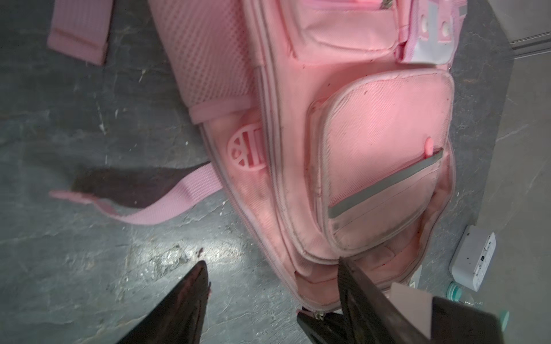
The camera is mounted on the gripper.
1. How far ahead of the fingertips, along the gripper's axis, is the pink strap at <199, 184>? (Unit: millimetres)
79 mm
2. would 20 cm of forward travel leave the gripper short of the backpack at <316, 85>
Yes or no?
no
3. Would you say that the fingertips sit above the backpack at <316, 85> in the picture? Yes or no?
no
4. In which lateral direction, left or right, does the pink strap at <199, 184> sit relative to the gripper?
left
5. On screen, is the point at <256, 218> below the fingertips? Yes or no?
no
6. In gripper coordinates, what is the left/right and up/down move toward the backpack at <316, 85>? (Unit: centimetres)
right by 3 cm, up by 7 cm
